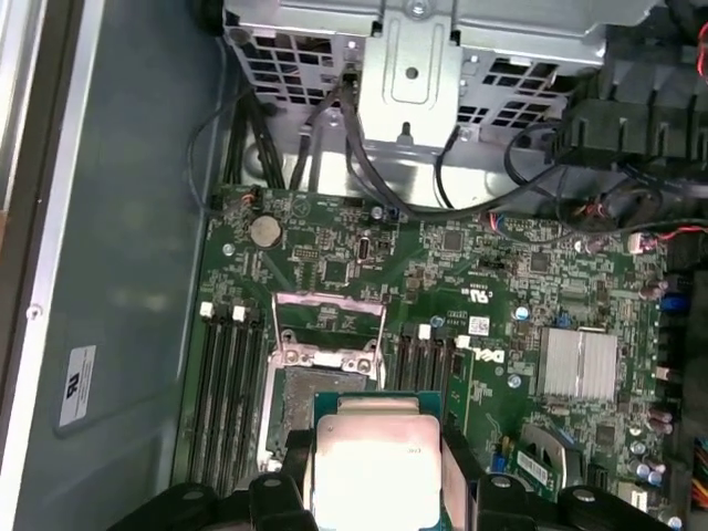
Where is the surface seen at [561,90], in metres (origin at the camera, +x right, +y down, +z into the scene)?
(0.117, -0.101, 0.243)

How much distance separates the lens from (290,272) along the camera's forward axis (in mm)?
288

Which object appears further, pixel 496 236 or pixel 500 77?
pixel 496 236

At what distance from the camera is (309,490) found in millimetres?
128

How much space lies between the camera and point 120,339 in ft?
0.66

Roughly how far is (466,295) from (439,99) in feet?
0.42

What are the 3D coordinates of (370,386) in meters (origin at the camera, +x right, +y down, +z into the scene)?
(0.012, 0.074, 0.280)

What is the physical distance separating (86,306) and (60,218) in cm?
4.3

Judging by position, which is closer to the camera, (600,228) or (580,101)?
(580,101)

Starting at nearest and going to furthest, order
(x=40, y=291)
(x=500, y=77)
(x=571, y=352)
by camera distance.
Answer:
(x=40, y=291) → (x=500, y=77) → (x=571, y=352)

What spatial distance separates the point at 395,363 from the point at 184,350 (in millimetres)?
135

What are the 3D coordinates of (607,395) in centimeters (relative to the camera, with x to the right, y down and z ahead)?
(15.8, 7.8, 26.9)

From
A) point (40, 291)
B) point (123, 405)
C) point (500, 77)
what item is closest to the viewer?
point (40, 291)

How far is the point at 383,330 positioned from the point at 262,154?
0.477 feet

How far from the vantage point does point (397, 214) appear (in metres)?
0.28

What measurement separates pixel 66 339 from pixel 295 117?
0.21 m

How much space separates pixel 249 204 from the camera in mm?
292

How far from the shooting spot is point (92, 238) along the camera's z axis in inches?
6.40

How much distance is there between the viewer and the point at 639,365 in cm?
28.1

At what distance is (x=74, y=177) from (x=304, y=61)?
152 mm

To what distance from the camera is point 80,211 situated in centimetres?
15.2

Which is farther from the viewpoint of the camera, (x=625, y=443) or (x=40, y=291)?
(x=625, y=443)

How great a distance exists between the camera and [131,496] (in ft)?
0.77
